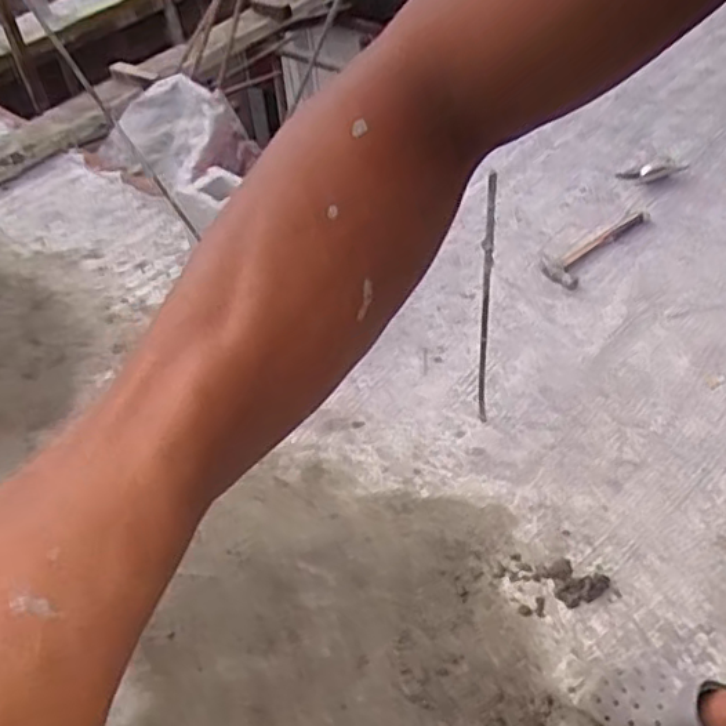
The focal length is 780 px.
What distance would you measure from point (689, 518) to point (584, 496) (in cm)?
16.6

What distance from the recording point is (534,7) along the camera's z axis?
0.919ft

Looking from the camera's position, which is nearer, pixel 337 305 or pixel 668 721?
pixel 337 305

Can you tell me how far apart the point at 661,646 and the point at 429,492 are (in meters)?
0.418

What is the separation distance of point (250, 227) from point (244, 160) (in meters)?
1.824

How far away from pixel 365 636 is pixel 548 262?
88.9 cm

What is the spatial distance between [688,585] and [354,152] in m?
1.094

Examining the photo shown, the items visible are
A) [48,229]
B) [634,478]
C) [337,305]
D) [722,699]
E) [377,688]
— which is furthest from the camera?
[48,229]

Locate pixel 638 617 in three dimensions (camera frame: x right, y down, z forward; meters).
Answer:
(0.405, 0.375, 1.145)

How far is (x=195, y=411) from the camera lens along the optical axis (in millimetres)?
236

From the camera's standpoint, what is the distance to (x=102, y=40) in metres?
2.363

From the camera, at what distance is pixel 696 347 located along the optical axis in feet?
4.857

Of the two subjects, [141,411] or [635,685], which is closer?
[141,411]

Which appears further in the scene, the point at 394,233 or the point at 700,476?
the point at 700,476

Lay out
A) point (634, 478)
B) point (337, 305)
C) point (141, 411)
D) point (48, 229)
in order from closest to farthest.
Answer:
1. point (141, 411)
2. point (337, 305)
3. point (634, 478)
4. point (48, 229)

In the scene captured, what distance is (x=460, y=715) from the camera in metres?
1.066

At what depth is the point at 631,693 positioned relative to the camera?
3.358 feet

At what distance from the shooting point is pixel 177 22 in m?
2.618

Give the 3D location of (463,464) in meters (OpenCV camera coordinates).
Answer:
(0.173, 0.175, 1.344)

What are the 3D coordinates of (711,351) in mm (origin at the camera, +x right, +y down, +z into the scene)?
(658, -22, 1471)

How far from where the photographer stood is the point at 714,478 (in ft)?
4.241

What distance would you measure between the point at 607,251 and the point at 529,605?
32.54 inches

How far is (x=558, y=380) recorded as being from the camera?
144.5cm
